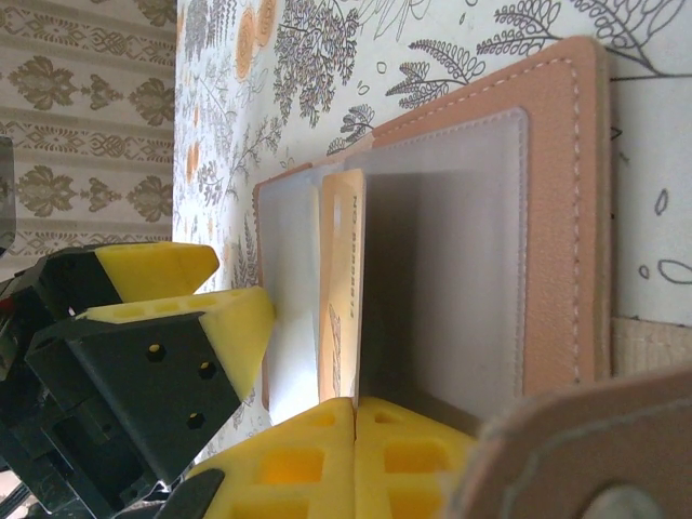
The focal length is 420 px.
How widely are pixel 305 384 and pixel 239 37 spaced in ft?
0.717

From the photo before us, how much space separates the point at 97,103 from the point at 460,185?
0.650 meters

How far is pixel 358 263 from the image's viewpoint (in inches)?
3.53

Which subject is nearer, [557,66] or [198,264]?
[557,66]

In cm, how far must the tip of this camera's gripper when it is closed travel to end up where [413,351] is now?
2.1

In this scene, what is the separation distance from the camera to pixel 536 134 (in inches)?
2.76

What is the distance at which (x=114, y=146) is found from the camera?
59.5 cm

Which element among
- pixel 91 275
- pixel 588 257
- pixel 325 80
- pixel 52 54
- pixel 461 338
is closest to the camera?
pixel 588 257

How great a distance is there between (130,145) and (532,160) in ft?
2.143

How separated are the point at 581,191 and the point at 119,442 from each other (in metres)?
0.145

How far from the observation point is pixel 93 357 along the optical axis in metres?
0.119

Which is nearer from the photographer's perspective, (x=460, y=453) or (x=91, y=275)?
(x=460, y=453)

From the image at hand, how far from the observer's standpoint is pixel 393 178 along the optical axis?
11.0 cm

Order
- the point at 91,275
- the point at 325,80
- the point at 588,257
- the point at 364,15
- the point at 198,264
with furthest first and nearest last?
the point at 198,264
the point at 91,275
the point at 325,80
the point at 364,15
the point at 588,257

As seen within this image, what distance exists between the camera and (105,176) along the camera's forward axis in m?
0.594

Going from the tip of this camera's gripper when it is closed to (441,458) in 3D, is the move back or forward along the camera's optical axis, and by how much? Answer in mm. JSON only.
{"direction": "back", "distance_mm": 22}

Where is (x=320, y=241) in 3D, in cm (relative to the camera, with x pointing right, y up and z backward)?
(-0.9, 0.5, -12.8)

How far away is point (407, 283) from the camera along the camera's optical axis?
0.343 ft

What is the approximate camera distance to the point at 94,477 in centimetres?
13.0

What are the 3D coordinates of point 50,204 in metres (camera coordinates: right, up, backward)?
(-0.405, 0.074, -0.566)

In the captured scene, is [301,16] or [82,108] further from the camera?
[82,108]

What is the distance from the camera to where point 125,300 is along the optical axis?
0.758ft

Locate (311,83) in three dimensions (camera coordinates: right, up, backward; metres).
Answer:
(-0.014, 0.067, -0.161)

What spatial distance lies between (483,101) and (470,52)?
15 mm

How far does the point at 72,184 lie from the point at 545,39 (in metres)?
0.656

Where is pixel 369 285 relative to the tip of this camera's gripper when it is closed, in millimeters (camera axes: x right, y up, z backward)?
(4, 28, -27)

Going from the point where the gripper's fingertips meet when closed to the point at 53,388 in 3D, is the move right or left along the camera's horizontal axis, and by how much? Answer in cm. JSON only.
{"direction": "left", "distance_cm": 8.5}
